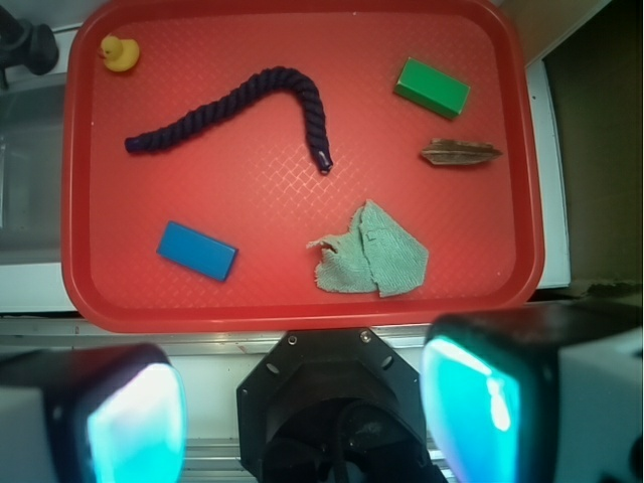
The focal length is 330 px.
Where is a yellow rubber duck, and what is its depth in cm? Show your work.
Pixel: (121, 53)
Edges: (101, 51), (138, 58)
Apparent span = √((138 − 101)² + (58 − 51)²) = 38 px
Actual span ≈ 3.1 cm
Distance = focal length × actual span / apparent span = 330 × 3.1 / 38 = 26.9 cm
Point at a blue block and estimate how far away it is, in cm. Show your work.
Pixel: (198, 249)
Edges: (162, 236), (230, 266)
Apparent span = √((230 − 162)² + (266 − 236)²) = 74 px
Actual span ≈ 6.2 cm
Distance = focal length × actual span / apparent span = 330 × 6.2 / 74 = 27.6 cm
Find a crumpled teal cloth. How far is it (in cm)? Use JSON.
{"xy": [369, 254], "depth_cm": 27.6}
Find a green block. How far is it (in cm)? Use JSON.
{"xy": [433, 86], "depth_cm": 28.4}
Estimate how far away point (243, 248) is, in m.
0.284
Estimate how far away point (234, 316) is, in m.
0.272
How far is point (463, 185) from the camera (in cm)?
29.0
